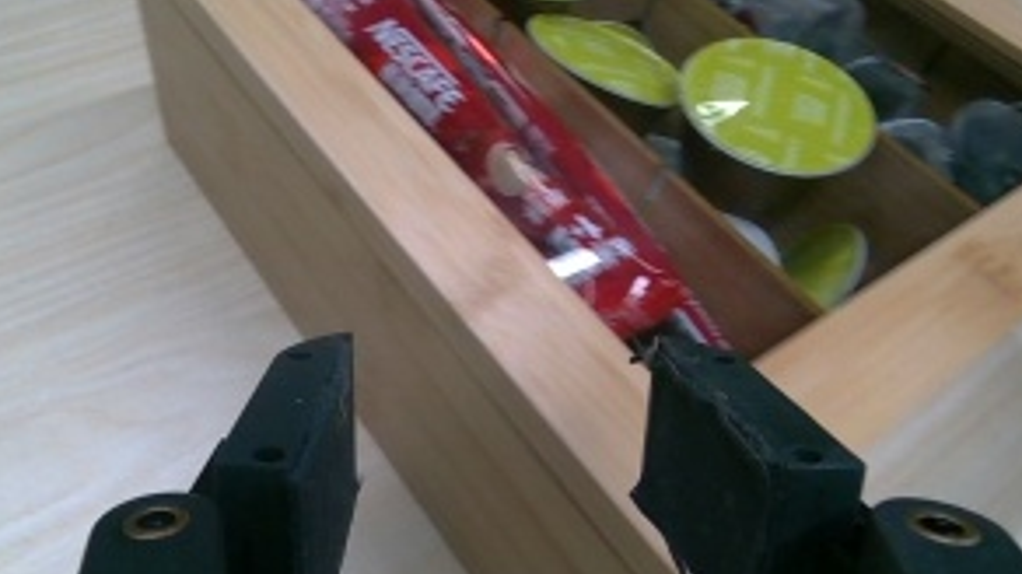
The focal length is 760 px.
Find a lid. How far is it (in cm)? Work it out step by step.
Pixel: (778, 106)
Edges: (687, 62), (865, 151)
Size in the image = √((865 − 687)² + (151 − 62)²) = 199 px
Physical size ≈ 5.3 cm
Depth = focal length × physical size / size in the image = 760 × 5.3 / 199 = 20.2 cm
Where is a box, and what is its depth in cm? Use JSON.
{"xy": [498, 379], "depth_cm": 14.4}
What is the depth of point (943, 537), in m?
0.068
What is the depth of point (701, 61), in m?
0.213
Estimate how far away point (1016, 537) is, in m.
0.233
